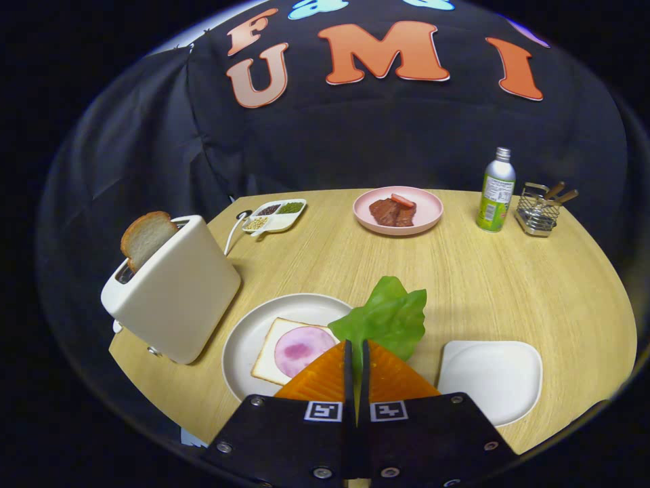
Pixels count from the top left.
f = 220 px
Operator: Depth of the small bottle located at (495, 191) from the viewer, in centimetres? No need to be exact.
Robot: 31
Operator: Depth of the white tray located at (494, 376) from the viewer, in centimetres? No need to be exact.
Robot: 15
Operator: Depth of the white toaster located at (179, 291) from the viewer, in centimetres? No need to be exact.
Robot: 24
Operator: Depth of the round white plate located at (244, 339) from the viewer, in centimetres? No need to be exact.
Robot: 27
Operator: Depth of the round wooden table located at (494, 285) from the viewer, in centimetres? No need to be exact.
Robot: 27
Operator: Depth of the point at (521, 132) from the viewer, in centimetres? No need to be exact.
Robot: 37
